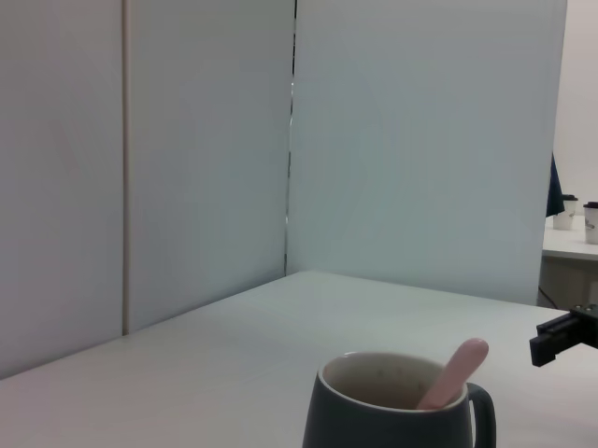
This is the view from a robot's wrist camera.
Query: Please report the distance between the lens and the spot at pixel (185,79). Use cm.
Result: 70.6
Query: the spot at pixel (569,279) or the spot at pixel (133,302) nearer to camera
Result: spot at pixel (133,302)
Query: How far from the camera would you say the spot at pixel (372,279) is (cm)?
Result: 95.7
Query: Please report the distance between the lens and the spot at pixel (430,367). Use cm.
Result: 29.7
